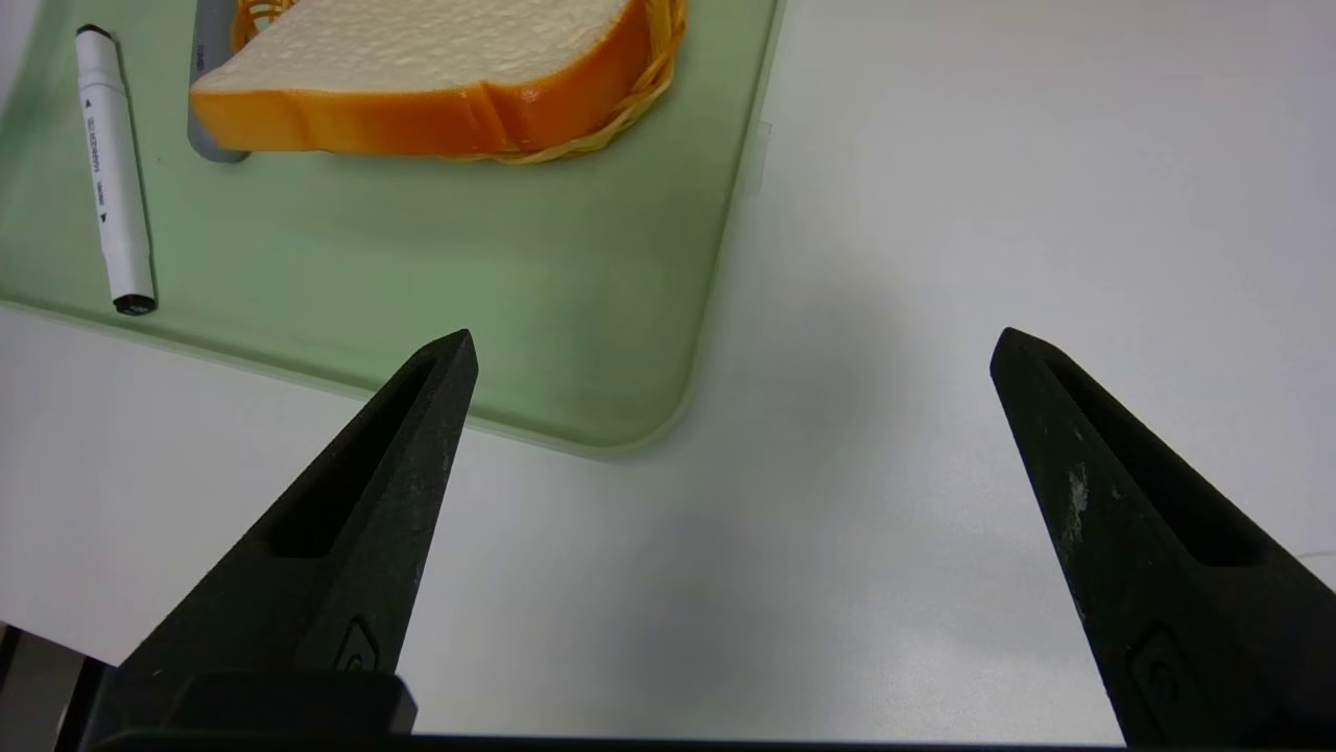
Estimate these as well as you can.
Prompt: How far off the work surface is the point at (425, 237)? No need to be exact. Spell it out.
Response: Zero centimetres

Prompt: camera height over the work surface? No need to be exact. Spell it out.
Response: Twenty-five centimetres

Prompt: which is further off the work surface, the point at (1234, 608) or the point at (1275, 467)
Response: The point at (1234, 608)

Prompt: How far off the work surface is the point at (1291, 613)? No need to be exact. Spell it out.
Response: Seventeen centimetres

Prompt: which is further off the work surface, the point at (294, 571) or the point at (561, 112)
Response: The point at (294, 571)

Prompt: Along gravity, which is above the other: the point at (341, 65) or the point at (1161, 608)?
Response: The point at (1161, 608)

